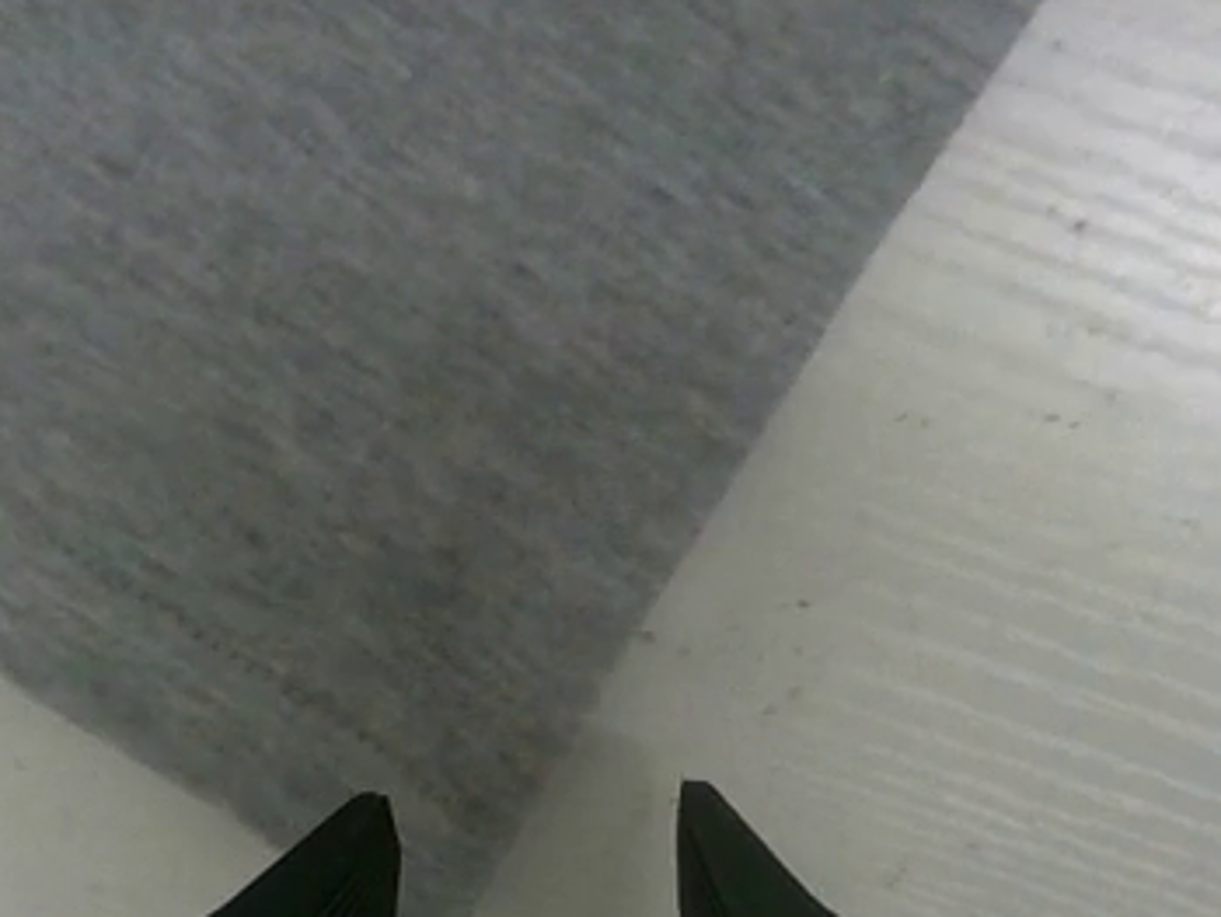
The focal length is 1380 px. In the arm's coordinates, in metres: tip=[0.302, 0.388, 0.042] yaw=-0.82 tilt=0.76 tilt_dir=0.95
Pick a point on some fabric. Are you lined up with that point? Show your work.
Fabric: pixel (259, 238)
Spot straight below the gripper: (565, 781)
Error right in the image ~ -0.035 m
Error up in the image ~ 0.065 m
Image right, in the arm's axes = (cos(yaw), sin(yaw)) = (cos(-0.82), sin(-0.82)) = (0.682, -0.731)
Image up, in the arm's axes = (-sin(yaw), cos(yaw)) = (0.731, 0.682)
Move = error right * image right + error up * image up = -0.035 * (0.682, -0.731) + 0.065 * (0.731, 0.682) = (0.024, 0.070) m
Target = tip + move = (0.302, 0.388) + (0.024, 0.070) = (0.326, 0.458) m
Length of the move = sqrt(0.024**2 + 0.070**2) = 0.074 m
Lined up (within 0.02 m)? 0.074 >= 0.02, so no
